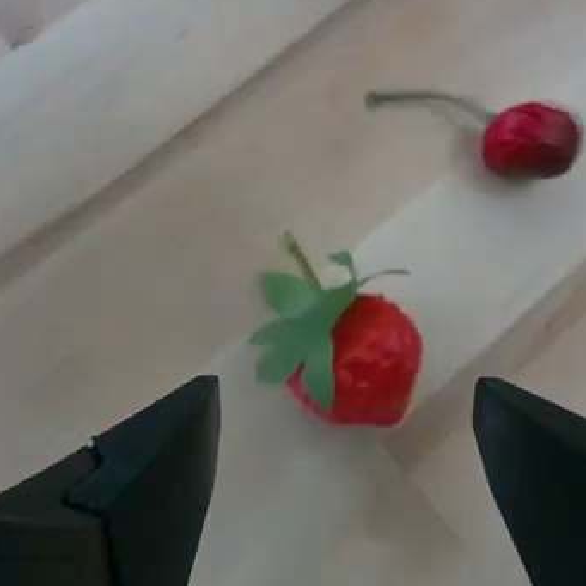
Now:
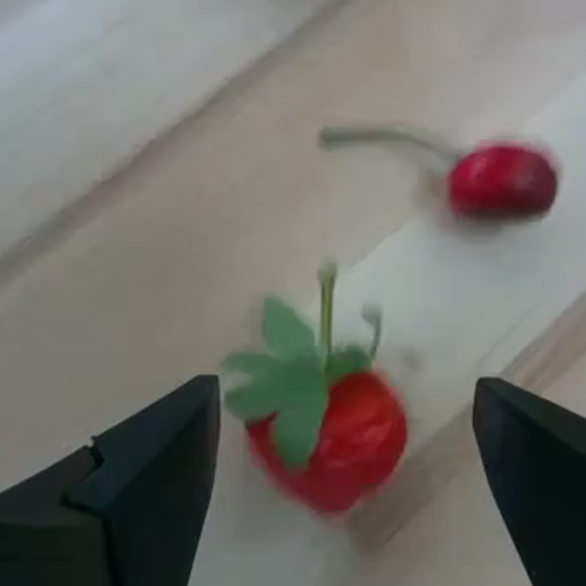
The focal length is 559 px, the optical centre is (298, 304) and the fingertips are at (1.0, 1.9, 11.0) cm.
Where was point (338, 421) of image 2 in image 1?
[351, 349]
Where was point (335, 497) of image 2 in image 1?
[365, 415]
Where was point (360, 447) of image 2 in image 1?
[376, 365]
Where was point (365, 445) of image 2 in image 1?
[381, 362]
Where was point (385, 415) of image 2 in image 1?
[394, 329]
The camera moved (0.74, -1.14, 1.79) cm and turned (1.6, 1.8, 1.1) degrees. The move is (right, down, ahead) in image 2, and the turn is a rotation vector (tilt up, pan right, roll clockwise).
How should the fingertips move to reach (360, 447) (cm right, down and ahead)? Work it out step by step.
Same point in image 1: (376, 365)
Lens distortion: small
Without the rotation = (376, 365) rotated by (-1.6, -1.8, -1.1) degrees = (360, 379)
Parallax in y = 379 − 447 = -68 px
Pixels from centre = 379 − 304 = 75 px
Depth = (focal length × move down − pixels from centre × move ahead) ÷ parallax = (559 × (-1.14) − 75 × 1.79) ÷ (-68) = (-637.26 − 134.25) ÷ (-68) = -771.51 ÷ (-68) = 11.3 cm
Right of the camera = (x − centre x) × depth ÷ focal length = (360 − 298) × 11.3 ÷ 559 = 1.3 cm
Down from the camera = (y − centre y) × depth ÷ focal length = (447 − 304) × 11.3 ÷ 559 = 2.9 cm
Offset = (right, down, depth) − fingertips = (1.3, 2.9, 11.3) − (1.0, 1.9, 11.0) = (0.3, 1.0, 0.3) cm
Between the fingers? maybe
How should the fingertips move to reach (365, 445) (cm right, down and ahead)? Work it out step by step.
Same point in image 1: (381, 362)
Lens distortion: small
Without the rotation = (381, 362) rotated by (-1.6, -1.8, -1.1) degrees = (365, 376)
Parallax in y = 376 − 445 = -69 px
Pixels from centre = 376 − 304 = 72 px
Depth = (focal length × move down − pixels from centre × move ahead) ÷ parallax = (559 × (-1.14) − 72 × 1.79) ÷ (-69) = (-637.26 − 128.88) ÷ (-69) = -766.14 ÷ (-69) = 11.1 cm
Right of the camera = (x − centre x) × depth ÷ focal length = (365 − 298) × 11.1 ÷ 559 = 1.3 cm
Down from the camera = (y − centre y) × depth ÷ focal length = (445 − 304) × 11.1 ÷ 559 = 2.8 cm
Offset = (right, down, depth) − fingertips = (1.3, 2.8, 11.1) − (1.0, 1.9, 11.0) = (0.3, 0.9, 0.1) cm
Between the fingers? yes
